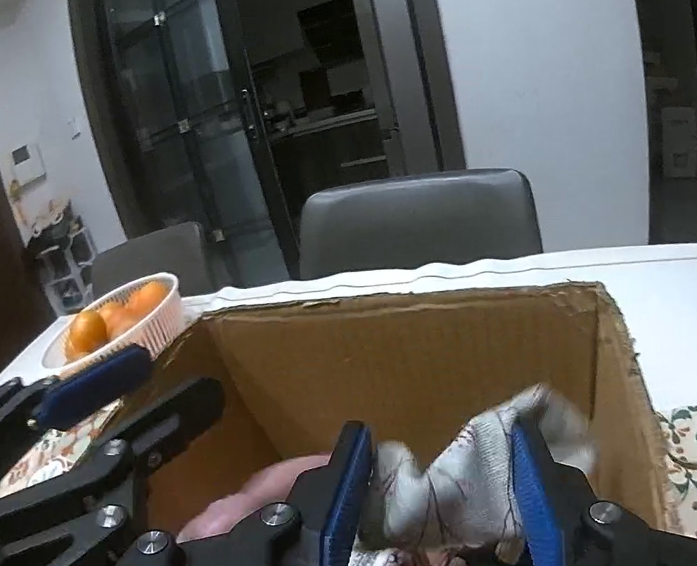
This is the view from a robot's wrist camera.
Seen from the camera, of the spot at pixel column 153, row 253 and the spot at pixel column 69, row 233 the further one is the spot at pixel column 69, row 233.
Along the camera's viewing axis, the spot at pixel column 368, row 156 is 3311 mm out.
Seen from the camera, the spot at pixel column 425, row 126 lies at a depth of 1384 mm.
